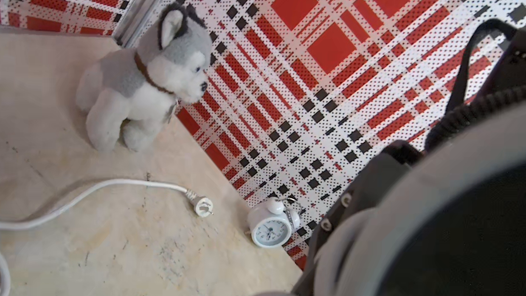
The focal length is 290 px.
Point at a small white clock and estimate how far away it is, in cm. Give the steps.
Pixel: (274, 221)
Opposite edges: (255, 243), (285, 205)
Size in pixels = sqrt((285 - 255)^2 + (243 - 205)^2) = 48 px
True size ≈ 9.8 cm
Distance from the camera = focal length * true size / size in pixels = 290 * 9.8 / 48 = 59.2 cm
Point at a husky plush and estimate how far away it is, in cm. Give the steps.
Pixel: (135, 84)
Opposite edges: (87, 131), (209, 36)
Size in pixels = sqrt((209 - 87)^2 + (131 - 36)^2) = 155 px
True size ≈ 22.9 cm
Distance from the camera = focal length * true size / size in pixels = 290 * 22.9 / 155 = 42.8 cm
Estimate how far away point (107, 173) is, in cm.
43.7
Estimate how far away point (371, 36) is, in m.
0.555
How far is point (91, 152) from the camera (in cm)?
43.6
